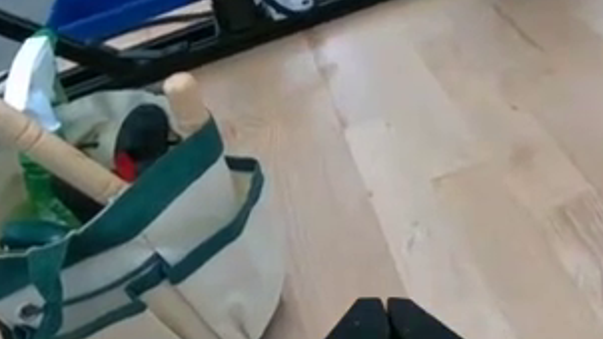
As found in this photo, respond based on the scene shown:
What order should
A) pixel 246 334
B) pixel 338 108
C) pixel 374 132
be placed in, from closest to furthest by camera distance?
pixel 246 334
pixel 374 132
pixel 338 108

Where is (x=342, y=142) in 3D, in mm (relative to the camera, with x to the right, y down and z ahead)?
(35, -22, 549)

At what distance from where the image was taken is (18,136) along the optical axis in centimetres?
31.0

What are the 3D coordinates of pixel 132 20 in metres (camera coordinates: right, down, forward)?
(-0.587, -0.514, 2.308)

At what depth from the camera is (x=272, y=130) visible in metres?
0.595

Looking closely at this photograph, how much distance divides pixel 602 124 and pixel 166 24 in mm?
569

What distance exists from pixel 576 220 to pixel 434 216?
9.3cm

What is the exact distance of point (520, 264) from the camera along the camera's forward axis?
393 mm

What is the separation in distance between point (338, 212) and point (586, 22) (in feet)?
0.972

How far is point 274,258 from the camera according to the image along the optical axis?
14.74 inches

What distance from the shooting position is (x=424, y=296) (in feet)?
1.300

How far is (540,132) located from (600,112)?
0.152 feet

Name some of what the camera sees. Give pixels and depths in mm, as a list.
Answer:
- green spray bottle (34, 88): 384 mm

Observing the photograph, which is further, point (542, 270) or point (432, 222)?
point (432, 222)

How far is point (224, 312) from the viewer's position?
345 millimetres

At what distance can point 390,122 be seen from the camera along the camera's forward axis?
1.809ft

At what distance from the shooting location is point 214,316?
34.2cm

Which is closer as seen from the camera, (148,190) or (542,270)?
(148,190)
